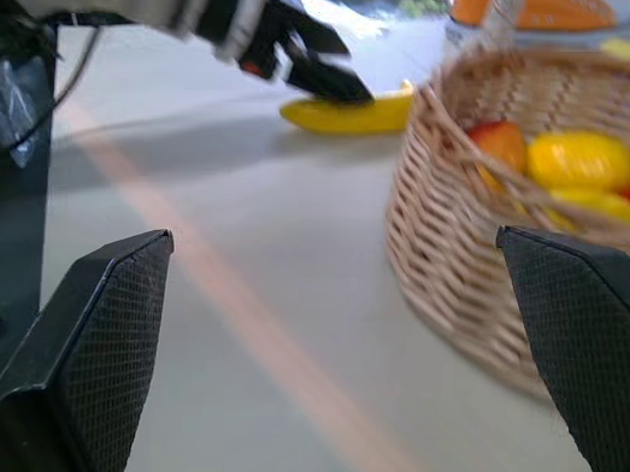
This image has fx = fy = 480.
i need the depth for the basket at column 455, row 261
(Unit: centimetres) 21.7 cm
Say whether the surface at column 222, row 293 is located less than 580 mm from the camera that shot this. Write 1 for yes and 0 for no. 1
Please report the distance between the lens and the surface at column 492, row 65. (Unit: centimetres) 29.3 cm
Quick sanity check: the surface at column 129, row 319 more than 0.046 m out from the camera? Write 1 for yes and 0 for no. 1
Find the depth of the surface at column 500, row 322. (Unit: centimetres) 21.2 cm
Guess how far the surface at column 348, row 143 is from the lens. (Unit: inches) 15.1 in
